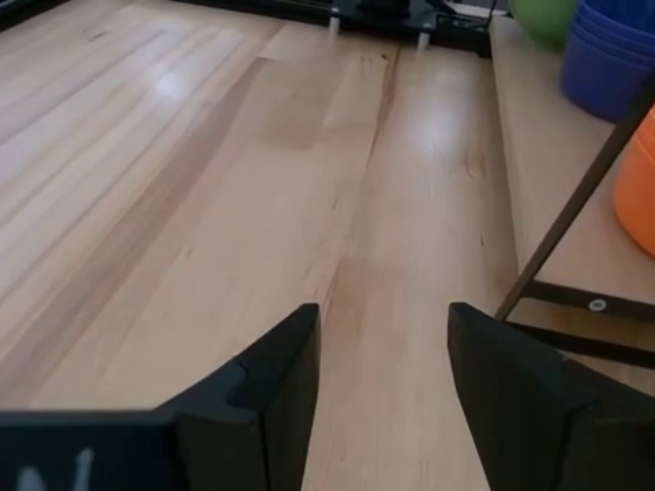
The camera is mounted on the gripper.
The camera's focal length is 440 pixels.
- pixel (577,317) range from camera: 24.5 centimeters
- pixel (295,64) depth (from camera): 45.5 centimeters
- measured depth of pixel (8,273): 24.2 centimeters
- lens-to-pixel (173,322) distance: 22.8 centimeters
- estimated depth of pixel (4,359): 20.7 centimeters
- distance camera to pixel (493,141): 38.0 centimeters
